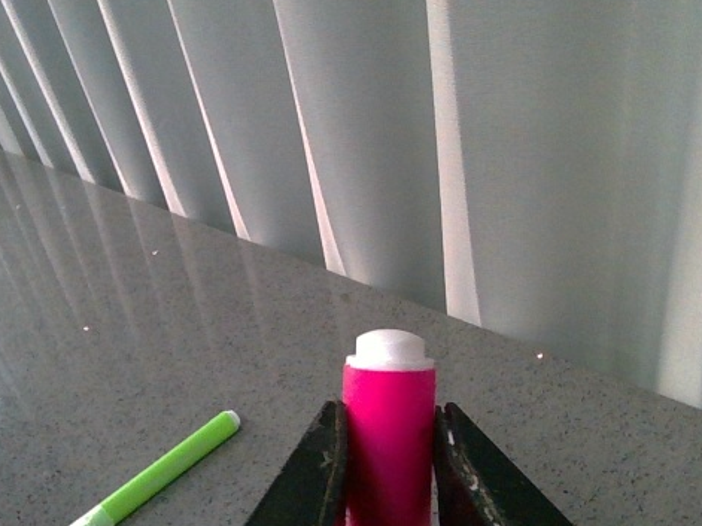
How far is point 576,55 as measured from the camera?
35.2 centimetres

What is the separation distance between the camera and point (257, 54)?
0.52m

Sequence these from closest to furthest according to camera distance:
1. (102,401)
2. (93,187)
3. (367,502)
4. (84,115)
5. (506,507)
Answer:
1. (506,507)
2. (367,502)
3. (102,401)
4. (84,115)
5. (93,187)

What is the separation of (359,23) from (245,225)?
0.28 m

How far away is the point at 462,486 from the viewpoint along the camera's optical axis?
0.07 meters

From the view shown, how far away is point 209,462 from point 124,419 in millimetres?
88

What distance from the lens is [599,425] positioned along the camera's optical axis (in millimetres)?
356

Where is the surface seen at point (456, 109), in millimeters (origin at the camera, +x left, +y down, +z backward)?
(-65, -94, -370)

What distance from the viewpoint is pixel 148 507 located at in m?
0.34

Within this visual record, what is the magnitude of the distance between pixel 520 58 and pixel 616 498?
249 millimetres

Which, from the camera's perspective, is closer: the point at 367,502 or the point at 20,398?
the point at 367,502

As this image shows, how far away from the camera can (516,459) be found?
341 millimetres

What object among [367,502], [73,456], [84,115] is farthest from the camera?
[84,115]

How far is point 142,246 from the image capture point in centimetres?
68.6

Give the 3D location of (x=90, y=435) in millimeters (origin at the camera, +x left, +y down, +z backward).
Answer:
(182, 121, -402)

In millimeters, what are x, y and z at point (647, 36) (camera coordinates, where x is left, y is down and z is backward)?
(-166, -127, -342)

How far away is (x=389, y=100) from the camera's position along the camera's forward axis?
445 mm

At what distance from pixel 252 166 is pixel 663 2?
14.85 inches

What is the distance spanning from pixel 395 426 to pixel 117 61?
0.72 metres

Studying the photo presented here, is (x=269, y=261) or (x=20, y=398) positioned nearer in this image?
(x=20, y=398)

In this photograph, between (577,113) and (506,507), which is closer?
(506,507)

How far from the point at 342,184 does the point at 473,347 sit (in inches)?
6.73

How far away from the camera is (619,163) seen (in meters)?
0.39
